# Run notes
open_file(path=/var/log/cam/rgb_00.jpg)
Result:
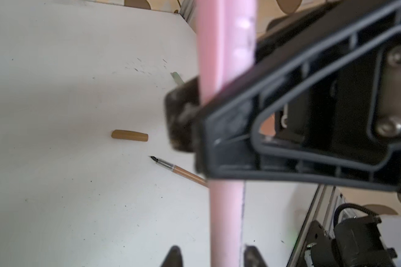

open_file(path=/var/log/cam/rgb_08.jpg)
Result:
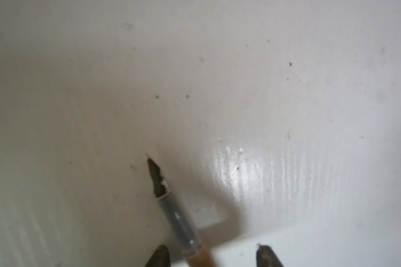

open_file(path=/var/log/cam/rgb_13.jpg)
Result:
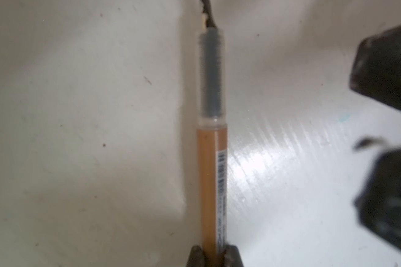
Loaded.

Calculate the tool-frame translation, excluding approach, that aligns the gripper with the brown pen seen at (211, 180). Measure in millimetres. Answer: 1 left and 39 up
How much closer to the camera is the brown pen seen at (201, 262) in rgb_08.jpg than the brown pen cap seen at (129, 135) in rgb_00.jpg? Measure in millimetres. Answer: 240
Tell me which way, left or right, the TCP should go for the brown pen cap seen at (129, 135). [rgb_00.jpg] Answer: left
